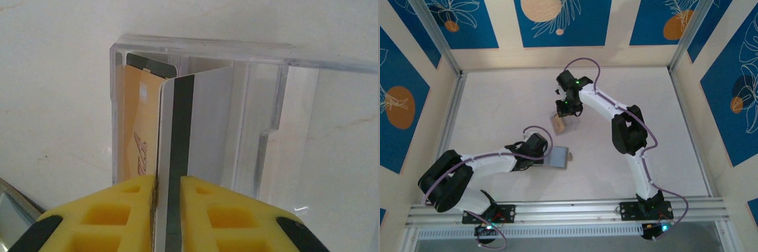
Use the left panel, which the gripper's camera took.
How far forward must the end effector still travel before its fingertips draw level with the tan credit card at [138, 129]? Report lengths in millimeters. 35 millimeters.
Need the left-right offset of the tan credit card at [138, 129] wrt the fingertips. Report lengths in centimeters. Left by 1.4 centimeters.
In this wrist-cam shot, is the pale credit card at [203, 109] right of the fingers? Yes.
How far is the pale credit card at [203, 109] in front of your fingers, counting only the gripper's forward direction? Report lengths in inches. 1.0 inches.
